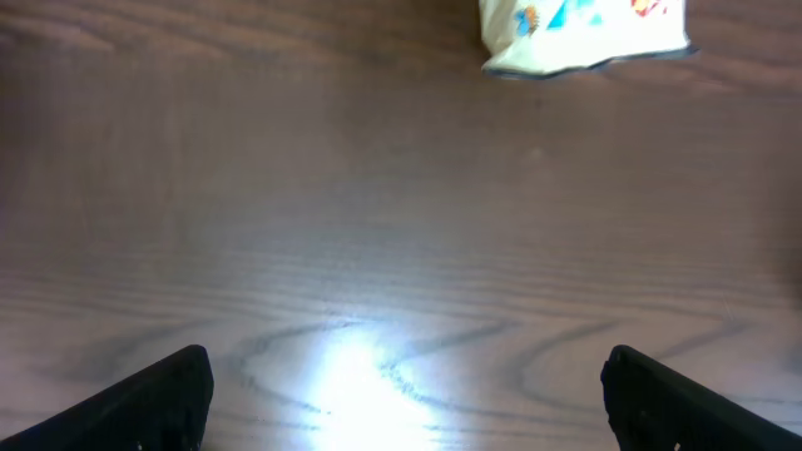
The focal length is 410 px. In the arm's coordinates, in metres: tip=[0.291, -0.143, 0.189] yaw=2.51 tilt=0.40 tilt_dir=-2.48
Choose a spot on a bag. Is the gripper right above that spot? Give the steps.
Bag: pixel (549, 38)
Where the gripper would land: (369, 253)
Error right in the image ≈ 0.105 m
Error up in the image ≈ 0.138 m
Image right, in the arm's axes = (cos(yaw), sin(yaw)) = (cos(2.51), sin(2.51)) = (-0.807, 0.590)
Image up, in the arm's axes = (-sin(yaw), cos(yaw)) = (-0.590, -0.807)
Move = error right × image right + error up × image up = 0.105 × (-0.807, 0.590) + 0.138 × (-0.590, -0.807) = (-0.166, -0.049) m
Target = tip + move = (0.291, -0.143) + (-0.166, -0.049) = (0.125, -0.192) m
Length of the move = √((-0.166)² + (-0.049)²) = 0.173 m
Lined up (within 0.02 m)? 0.173 ≥ 0.02, so no
